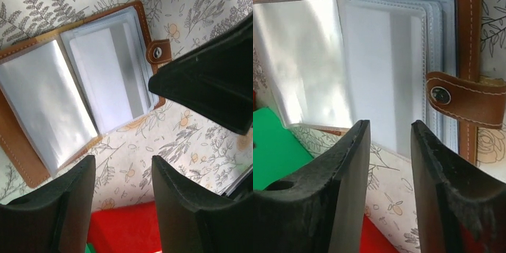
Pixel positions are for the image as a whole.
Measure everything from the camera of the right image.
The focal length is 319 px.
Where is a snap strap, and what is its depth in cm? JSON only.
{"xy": [463, 99], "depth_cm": 13.7}
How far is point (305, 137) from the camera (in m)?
0.295
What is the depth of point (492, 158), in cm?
16.5
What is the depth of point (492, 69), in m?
0.146
